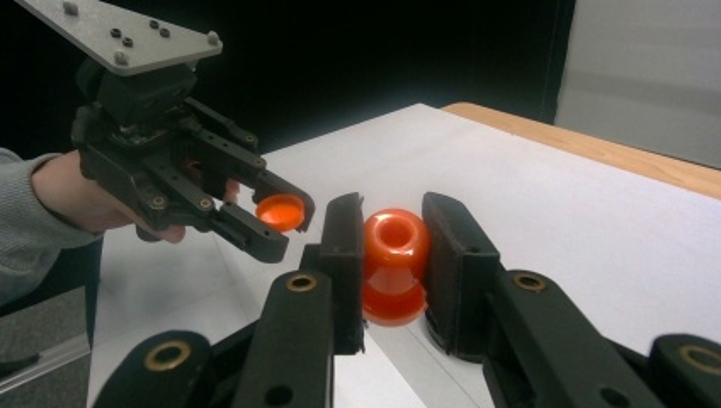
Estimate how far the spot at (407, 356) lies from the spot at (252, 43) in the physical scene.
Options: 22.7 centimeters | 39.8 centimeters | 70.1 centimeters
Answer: 70.1 centimeters
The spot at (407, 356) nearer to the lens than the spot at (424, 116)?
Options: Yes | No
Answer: Yes
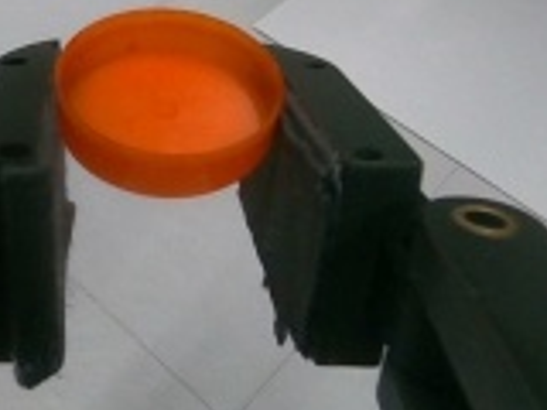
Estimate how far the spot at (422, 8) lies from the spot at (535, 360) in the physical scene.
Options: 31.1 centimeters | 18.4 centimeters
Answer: 18.4 centimeters
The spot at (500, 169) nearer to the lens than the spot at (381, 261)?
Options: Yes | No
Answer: No
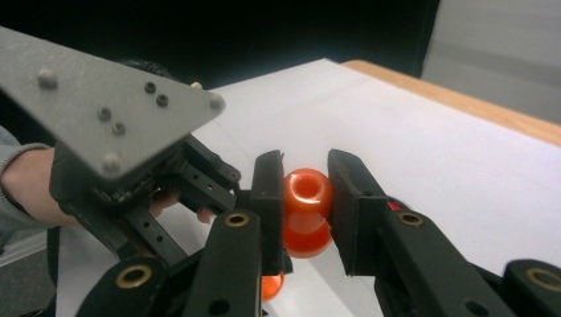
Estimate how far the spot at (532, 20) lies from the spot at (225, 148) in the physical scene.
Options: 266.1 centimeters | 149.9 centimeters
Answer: 149.9 centimeters
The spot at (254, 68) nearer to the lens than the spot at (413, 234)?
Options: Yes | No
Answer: No
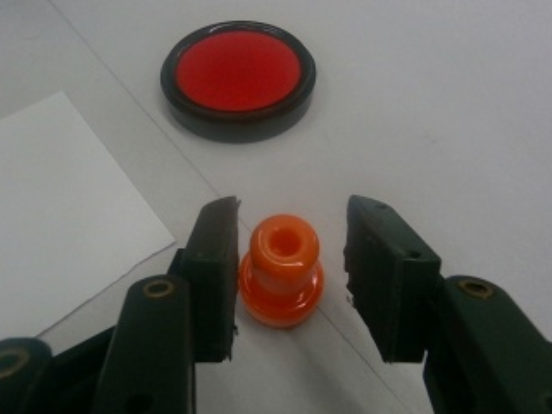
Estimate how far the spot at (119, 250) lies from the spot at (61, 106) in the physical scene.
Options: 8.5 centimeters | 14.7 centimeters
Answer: 8.5 centimeters
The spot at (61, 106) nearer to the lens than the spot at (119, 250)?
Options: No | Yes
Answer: No
